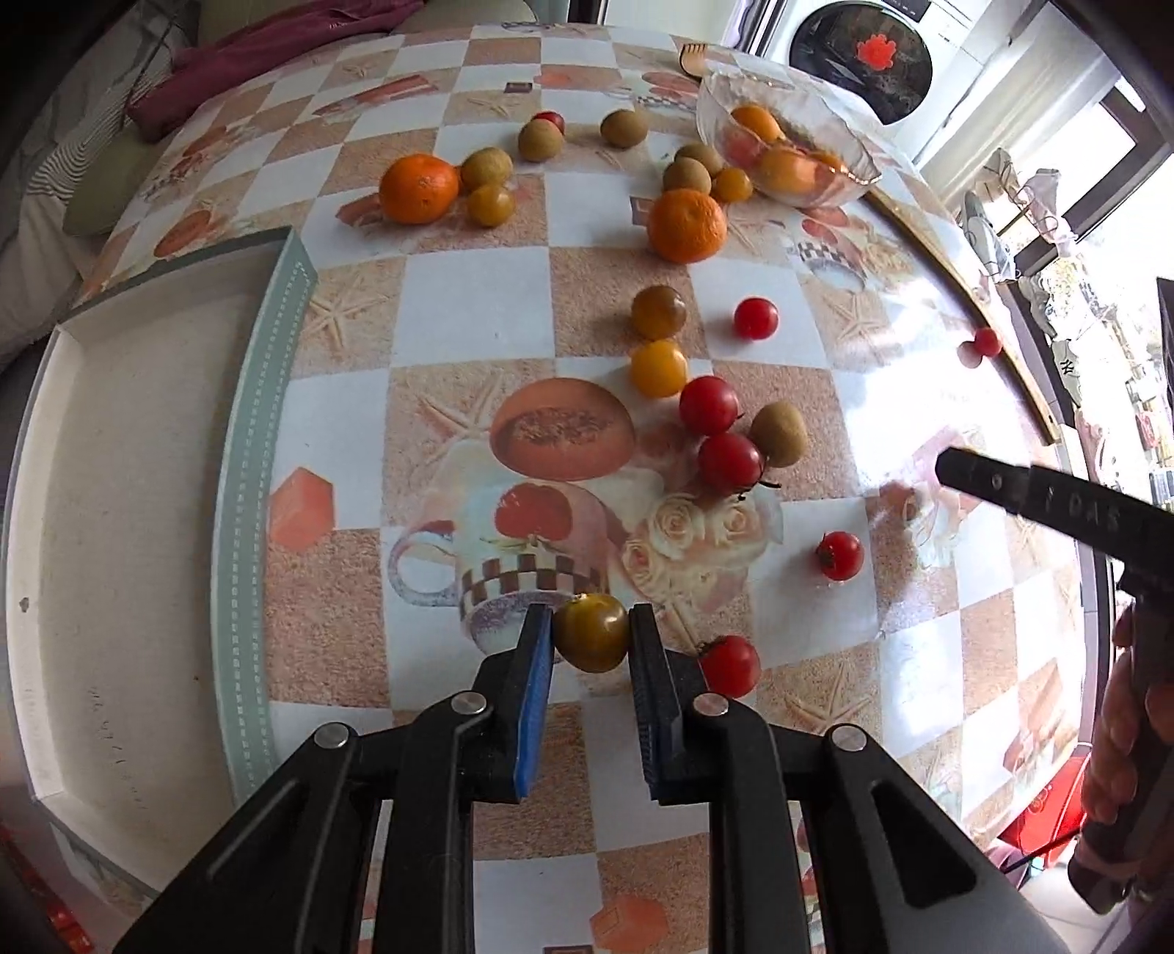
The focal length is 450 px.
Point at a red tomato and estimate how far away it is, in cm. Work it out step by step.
Position in the image: (711, 409)
Endpoints: (701, 377), (715, 434)
Apparent span = √((715 - 701)² + (434 - 377)²) = 59 px
Actual span ≈ 2.1 cm
Distance = focal length × actual span / apparent span = 450 × 2.1 / 59 = 16.0 cm
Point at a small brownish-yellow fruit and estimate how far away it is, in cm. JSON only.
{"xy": [625, 127], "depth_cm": 19.6}
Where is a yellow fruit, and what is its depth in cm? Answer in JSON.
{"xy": [491, 203], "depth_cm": 17.0}
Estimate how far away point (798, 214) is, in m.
0.221
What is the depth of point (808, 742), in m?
0.068
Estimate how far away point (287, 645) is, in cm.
13.0
